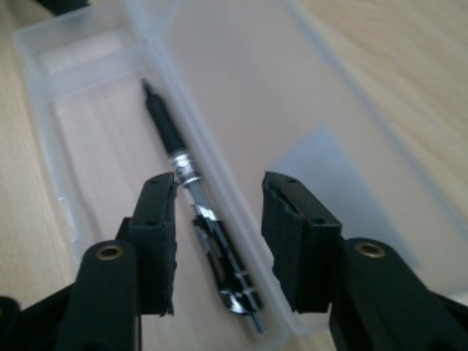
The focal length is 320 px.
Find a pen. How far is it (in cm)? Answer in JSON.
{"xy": [234, 285], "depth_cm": 14.7}
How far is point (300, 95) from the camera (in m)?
0.19
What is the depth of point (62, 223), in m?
0.16
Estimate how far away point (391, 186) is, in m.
0.17
